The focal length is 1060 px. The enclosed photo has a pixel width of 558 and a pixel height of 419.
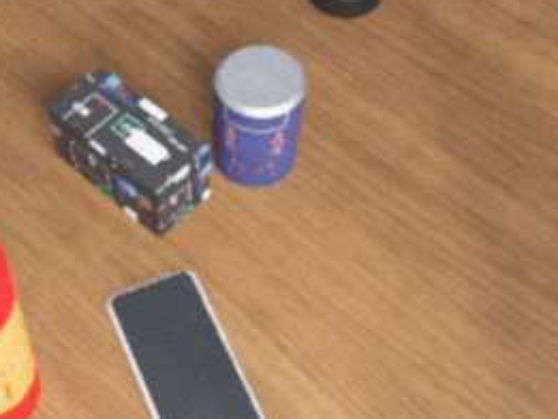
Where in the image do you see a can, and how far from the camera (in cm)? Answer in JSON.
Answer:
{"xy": [257, 116], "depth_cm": 84.1}

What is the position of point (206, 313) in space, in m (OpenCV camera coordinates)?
(-0.059, 0.083, 0.854)

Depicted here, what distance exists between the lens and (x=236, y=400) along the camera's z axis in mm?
816

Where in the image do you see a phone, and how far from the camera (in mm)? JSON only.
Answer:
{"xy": [187, 370], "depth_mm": 826}

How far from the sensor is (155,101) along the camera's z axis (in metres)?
0.976

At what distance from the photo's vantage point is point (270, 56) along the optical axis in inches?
34.26

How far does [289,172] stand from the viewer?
0.936 meters

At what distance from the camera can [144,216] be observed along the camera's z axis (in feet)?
2.910

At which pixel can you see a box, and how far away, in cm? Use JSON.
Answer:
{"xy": [131, 150], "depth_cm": 85.8}

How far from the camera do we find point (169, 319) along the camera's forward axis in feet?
2.783

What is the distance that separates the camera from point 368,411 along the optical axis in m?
0.830

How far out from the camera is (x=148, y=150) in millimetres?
859
